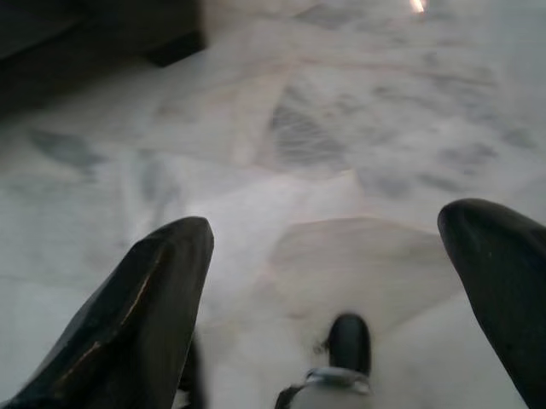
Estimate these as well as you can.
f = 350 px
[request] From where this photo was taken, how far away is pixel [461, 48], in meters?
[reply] roughly 0.796 m
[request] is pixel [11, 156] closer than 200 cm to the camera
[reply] yes
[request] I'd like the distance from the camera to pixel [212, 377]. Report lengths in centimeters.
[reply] roughly 66.3 cm
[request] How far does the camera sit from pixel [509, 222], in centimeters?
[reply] roughly 7.4 cm
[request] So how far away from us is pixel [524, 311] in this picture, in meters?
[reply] roughly 0.070 m
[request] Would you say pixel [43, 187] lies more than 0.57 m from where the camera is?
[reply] yes
